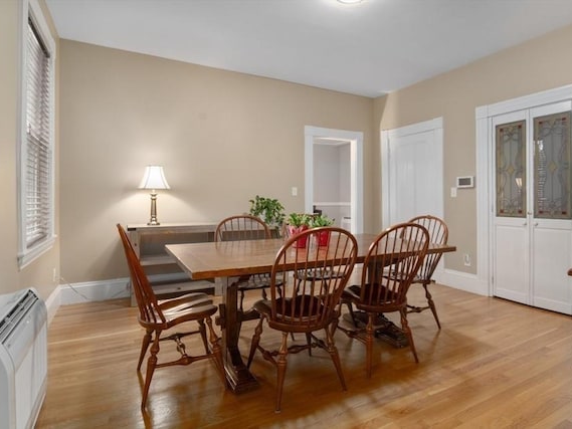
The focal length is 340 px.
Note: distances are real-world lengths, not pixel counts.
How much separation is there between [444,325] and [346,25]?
276 cm

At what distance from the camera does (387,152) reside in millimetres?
5044

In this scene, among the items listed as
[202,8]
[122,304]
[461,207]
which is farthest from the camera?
[461,207]

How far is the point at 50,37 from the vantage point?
290cm

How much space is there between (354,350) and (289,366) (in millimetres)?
509

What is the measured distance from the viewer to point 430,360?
2228mm

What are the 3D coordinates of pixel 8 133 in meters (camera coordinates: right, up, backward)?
(-1.49, 0.44, -1.85)

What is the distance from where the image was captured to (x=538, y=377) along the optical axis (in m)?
2.01

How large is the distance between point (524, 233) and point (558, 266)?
0.42 metres

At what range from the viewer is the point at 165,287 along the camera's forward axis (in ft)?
11.7

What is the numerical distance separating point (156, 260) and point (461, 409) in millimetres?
2828

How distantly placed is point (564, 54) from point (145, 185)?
4.18m

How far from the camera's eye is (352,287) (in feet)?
7.63

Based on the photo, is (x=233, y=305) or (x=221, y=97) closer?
(x=233, y=305)

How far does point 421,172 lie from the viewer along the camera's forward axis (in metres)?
4.55

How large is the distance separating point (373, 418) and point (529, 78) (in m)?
3.52

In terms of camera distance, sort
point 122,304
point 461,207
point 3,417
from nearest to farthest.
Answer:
point 3,417 → point 122,304 → point 461,207

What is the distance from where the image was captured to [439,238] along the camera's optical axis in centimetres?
419

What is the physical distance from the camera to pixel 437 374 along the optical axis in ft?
6.72

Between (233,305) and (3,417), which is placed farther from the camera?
(233,305)

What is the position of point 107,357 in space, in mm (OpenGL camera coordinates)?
(-1192, -951, -2286)

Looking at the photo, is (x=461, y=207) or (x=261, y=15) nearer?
(x=261, y=15)

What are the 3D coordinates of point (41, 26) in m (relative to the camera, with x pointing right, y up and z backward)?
(-1.84, 1.42, -2.60)
